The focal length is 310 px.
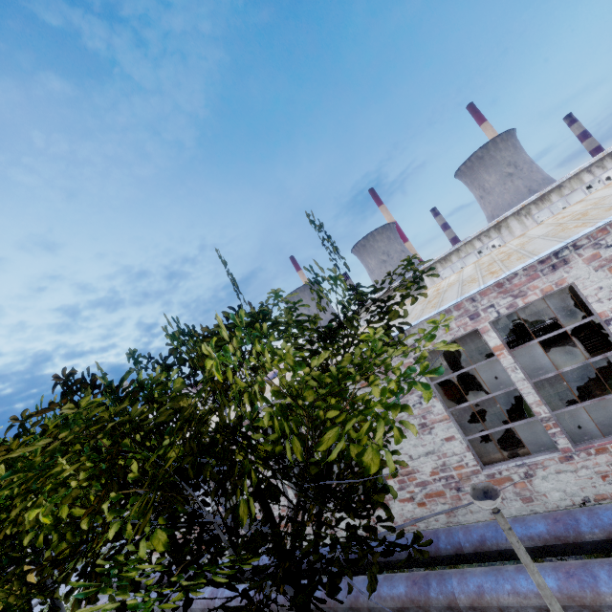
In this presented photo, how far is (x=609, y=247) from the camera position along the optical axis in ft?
19.2

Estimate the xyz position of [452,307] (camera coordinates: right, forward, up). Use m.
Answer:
(3.54, 7.39, -0.03)

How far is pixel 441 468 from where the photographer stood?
26.3ft

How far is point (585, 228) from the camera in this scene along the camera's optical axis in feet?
20.4

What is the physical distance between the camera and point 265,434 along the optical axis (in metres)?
3.74

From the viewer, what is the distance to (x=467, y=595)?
477cm

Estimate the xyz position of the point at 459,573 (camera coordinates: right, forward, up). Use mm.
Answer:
(2531, 5047, -4408)

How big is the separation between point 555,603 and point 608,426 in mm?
7660

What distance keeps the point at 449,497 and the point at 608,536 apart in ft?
12.6

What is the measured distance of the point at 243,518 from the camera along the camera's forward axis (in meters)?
2.87

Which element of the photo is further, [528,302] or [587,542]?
[528,302]

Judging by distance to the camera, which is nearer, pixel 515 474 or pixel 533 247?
pixel 515 474

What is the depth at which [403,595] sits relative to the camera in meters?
5.36

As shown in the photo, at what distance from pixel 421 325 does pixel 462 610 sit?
5.26m

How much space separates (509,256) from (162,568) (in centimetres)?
974

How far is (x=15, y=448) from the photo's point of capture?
8.36 feet

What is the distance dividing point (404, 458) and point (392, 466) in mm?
7072

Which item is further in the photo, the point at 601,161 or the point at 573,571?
the point at 601,161

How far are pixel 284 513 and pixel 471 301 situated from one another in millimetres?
9780

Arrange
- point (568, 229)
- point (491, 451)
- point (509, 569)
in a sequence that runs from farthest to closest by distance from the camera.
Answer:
point (491, 451)
point (568, 229)
point (509, 569)

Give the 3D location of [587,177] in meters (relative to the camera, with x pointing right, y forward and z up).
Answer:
(20.35, 22.11, 9.29)

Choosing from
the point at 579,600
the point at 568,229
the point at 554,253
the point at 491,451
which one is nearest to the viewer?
the point at 579,600

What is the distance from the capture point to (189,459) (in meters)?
3.00
